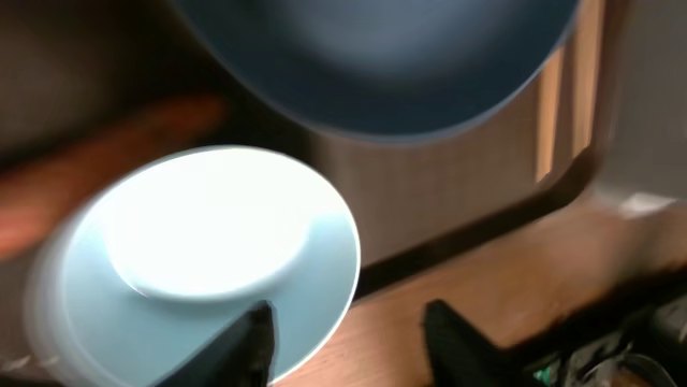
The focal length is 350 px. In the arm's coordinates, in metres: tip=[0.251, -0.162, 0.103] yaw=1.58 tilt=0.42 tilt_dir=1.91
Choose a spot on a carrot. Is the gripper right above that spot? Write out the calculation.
Carrot: pixel (46, 187)
Spot straight below the gripper: (267, 198)
Offset right in the picture ≈ -0.088 m
Offset up in the picture ≈ 0.020 m
Picture right, in the arm's axes = (cos(yaw), sin(yaw)) = (cos(1.58), sin(1.58)) = (-0.009, 1.000)
Picture up, in the arm's axes = (-sin(yaw), cos(yaw)) = (-1.000, -0.009)
Move = offset right × picture right + offset up × picture up = -0.088 × (-0.009, 1.000) + 0.020 × (-1.000, -0.009) = (-0.019, -0.088) m
New position = tip + move = (0.251, -0.162) + (-0.019, -0.088) = (0.232, -0.250) m
Distance to move = √((-0.019)² + (-0.088)²) = 0.090 m
Lined up (within 0.02 m)? 0.090 ≥ 0.02, so no
